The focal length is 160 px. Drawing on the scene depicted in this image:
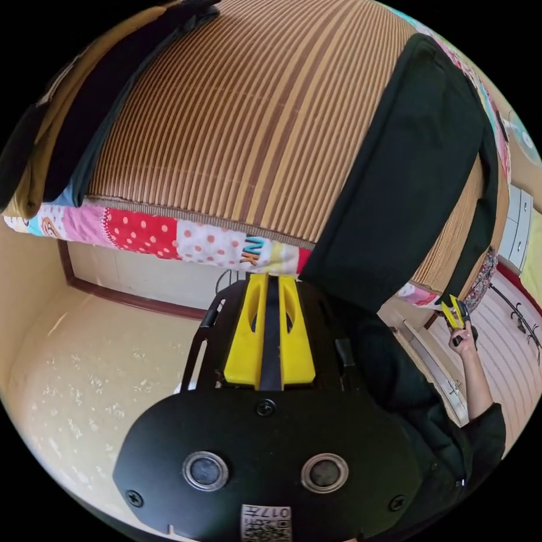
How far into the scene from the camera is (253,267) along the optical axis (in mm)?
402

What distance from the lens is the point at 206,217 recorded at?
0.311m

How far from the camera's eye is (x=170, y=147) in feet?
0.724

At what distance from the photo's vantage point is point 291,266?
40.8 centimetres
